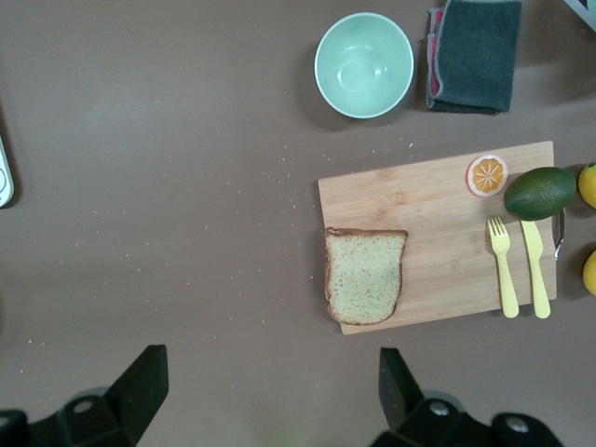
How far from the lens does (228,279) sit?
0.540 metres

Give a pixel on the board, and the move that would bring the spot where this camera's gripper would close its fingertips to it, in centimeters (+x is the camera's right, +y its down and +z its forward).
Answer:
(447, 251), offset (22.4, -2.1, 35.7)

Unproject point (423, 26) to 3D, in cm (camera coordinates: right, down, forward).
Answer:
(16.2, -26.3, 47.2)

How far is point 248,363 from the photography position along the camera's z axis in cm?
56.8

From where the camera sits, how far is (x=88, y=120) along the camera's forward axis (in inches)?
19.36

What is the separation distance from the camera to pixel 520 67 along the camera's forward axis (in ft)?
1.586

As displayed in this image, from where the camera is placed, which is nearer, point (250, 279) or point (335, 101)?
point (335, 101)

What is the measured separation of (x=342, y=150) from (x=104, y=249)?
37.5 centimetres

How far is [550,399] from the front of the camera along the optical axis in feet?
1.917

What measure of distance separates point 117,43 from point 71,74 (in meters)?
0.077

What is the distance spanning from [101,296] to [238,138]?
319mm

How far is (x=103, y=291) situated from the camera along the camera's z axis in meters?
0.542

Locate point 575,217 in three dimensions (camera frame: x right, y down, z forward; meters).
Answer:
(0.403, -0.011, 0.523)

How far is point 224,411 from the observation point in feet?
1.921

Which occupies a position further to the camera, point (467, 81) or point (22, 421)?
point (467, 81)

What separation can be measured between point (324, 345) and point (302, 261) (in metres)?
0.142

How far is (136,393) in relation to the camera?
12.2 cm

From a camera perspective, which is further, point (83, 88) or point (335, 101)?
point (83, 88)
